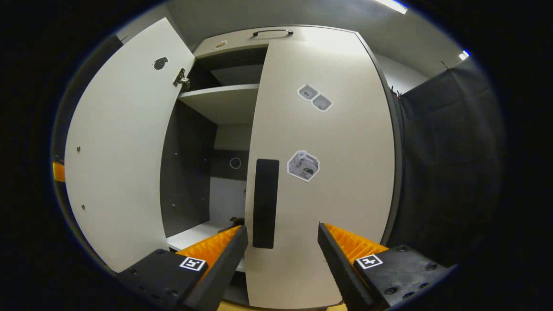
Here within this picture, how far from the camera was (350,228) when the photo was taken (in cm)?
20.2

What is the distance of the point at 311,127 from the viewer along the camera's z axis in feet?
0.773

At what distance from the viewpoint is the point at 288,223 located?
0.215 m

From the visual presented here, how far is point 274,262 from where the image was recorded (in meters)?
0.202

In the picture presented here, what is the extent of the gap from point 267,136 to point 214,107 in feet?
0.926

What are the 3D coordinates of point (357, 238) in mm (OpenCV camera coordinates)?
(65, 76, 93)

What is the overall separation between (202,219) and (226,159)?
0.949 feet

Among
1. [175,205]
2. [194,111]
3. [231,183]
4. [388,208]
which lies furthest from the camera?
[231,183]

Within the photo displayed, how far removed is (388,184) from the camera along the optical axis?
20.6 centimetres

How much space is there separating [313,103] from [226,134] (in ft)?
1.454

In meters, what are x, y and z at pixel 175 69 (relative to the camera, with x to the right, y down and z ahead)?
(-0.265, -0.254, 0.271)

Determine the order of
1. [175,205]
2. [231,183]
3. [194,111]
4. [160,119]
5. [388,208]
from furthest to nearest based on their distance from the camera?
[231,183] → [194,111] → [175,205] → [160,119] → [388,208]

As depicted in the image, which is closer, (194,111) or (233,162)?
(194,111)

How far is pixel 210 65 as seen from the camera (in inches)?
15.05

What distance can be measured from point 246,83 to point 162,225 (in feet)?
2.019

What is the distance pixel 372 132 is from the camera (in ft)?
0.731

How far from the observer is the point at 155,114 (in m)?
0.254

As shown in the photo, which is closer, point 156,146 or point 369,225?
point 369,225

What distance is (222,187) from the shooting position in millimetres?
562

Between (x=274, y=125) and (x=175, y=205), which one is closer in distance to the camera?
(x=274, y=125)

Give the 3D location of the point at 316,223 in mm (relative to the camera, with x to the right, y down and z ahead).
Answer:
(62, 121, 211)

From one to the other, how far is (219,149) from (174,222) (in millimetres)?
364

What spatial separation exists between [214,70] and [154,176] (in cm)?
42.6
